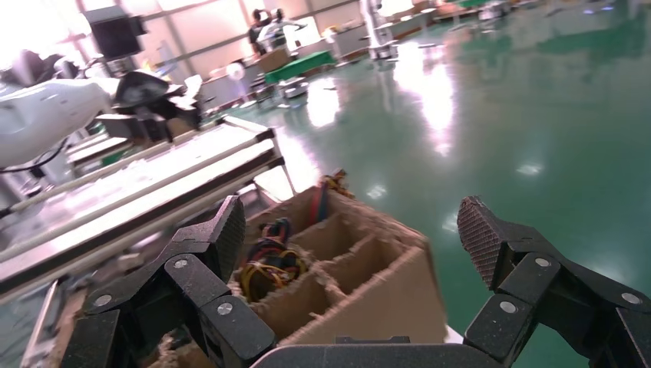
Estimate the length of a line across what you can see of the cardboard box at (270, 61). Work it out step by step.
Physical size: about 48.1 cm
Opposite edges: (259, 66), (287, 54)
Size in the image = sqrt((287 - 259)^2 + (66 - 54)^2) = 30 px
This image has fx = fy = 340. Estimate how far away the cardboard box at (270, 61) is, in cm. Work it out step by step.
Depth = focal length * physical size / size in the image = 340 * 48.1 / 30 = 545.1 cm
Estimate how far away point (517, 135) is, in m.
2.414
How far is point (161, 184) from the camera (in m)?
1.131
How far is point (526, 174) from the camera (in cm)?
199.5
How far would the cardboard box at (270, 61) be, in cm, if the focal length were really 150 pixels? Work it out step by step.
Depth = focal length * physical size / size in the image = 150 * 48.1 / 30 = 240.5 cm
